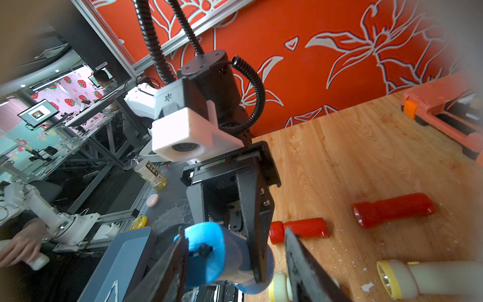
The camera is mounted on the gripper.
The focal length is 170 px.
[INFO] left/right shift for the red flashlight at (413, 204): 12.9 inches to the right
[INFO] fingertips to the red flashlight at (413, 204) along approach axis: 6.9 inches
